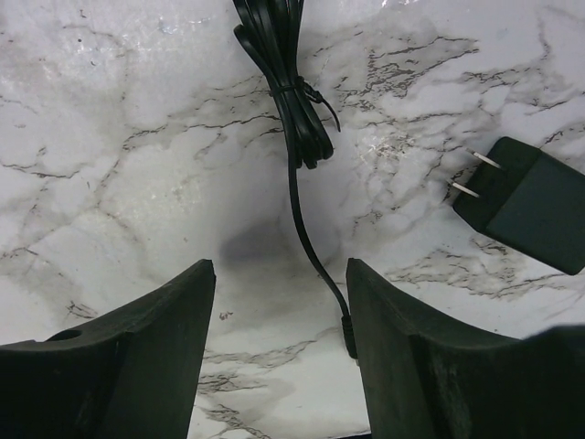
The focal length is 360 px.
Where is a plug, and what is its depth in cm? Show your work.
Pixel: (523, 198)
Opposite edges: (507, 245), (549, 155)
Apparent size = √((549 - 507)² + (245 - 155)²) = 99 px
Physical size ≈ 3.5 cm
Distance = focal length · physical size / apparent size = 360 · 3.5 / 99 = 12.7 cm
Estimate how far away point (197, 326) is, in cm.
11.9
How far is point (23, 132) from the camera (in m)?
0.135
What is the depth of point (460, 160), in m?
0.145
